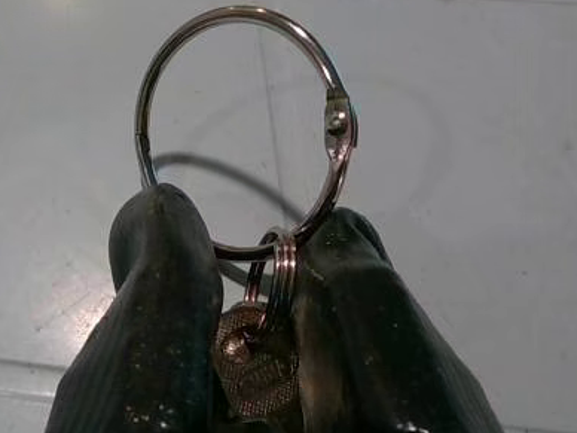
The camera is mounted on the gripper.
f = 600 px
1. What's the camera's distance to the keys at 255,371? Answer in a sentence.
The keys at 255,371 sit about 9.3 centimetres away.
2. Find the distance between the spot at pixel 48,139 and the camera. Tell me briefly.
Close to 11.8 centimetres.
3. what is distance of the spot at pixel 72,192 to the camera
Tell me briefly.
Approximately 11.2 centimetres.
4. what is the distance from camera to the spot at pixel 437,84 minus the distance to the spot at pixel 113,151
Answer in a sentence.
The gap is 3.0 centimetres.
